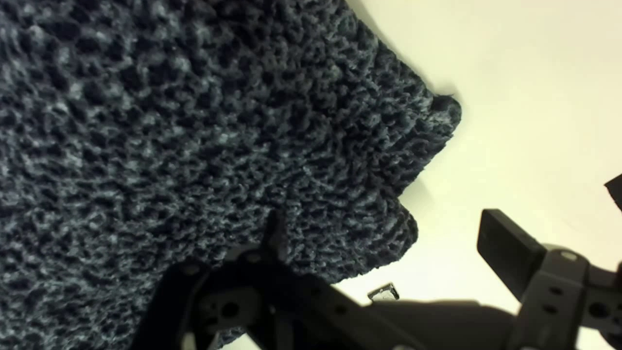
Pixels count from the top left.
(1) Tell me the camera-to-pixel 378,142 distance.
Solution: 9.6in
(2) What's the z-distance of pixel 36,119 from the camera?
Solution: 6.9in
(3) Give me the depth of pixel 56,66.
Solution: 6.1in
